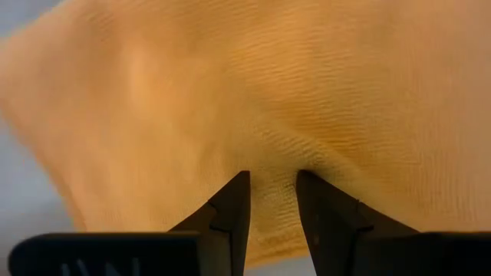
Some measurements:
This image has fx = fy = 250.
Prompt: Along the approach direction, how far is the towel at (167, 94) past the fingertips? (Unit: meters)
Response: Around 0.016 meters.

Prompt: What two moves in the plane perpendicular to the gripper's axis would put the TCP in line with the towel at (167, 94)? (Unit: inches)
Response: 1.8 inches left, 1.4 inches up.

